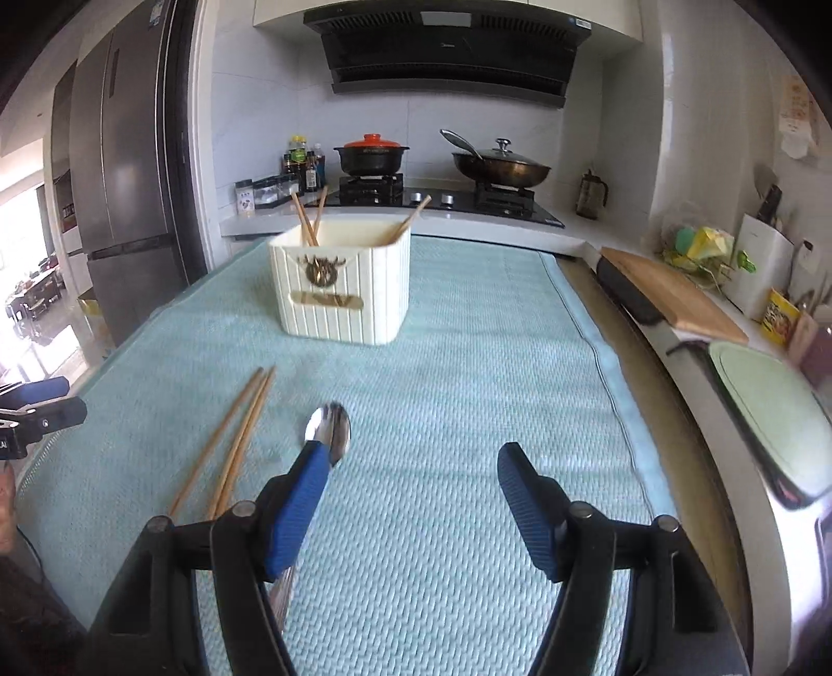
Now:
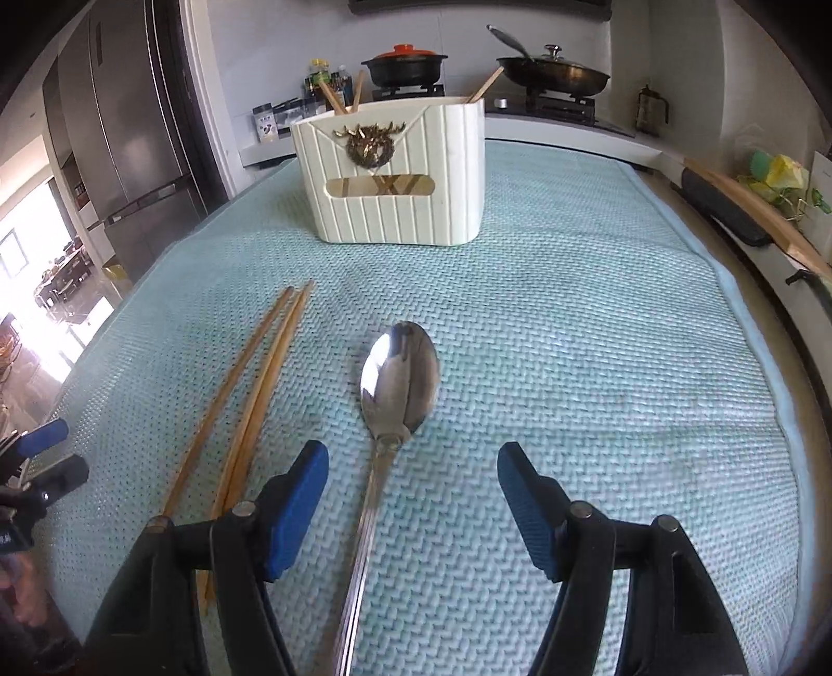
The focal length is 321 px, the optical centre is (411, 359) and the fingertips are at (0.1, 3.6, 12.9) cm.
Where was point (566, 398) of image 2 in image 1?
[432, 450]
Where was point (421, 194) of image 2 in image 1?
[355, 308]
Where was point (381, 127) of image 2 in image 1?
[330, 260]
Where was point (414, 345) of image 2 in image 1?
[336, 417]
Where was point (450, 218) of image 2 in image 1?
[374, 326]
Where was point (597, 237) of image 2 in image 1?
[490, 335]
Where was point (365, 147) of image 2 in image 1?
[318, 273]
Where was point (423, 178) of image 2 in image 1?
[355, 298]
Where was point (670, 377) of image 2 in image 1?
[519, 438]
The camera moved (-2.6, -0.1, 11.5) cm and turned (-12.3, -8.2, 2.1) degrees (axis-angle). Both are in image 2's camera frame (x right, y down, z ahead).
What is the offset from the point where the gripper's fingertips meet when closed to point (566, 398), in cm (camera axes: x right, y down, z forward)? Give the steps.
Same point in image 1: (432, 450)
Lens distortion: too large to triangulate
Depth by eye ≈ 16.0 cm
Right of the camera ≈ 8.5 cm
Down from the camera ≈ 2.1 cm
Offset = (right, down, depth) - fingertips = (8.5, 2.1, 16.0) - (0.1, 3.6, 12.9) = (8.4, -1.5, 3.1) cm
Between the fingers? no
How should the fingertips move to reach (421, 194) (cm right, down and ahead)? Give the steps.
Same point in image 1: (355, 308)
Lens distortion: too large to triangulate
Depth by eye ≈ 23.2 cm
Right of the camera ≈ 0.9 cm
Down from the camera ≈ -13.3 cm
Offset = (right, down, depth) - fingertips = (0.9, -13.3, 23.2) - (0.1, 3.6, 12.9) = (0.8, -16.9, 10.3) cm
Between the fingers? no
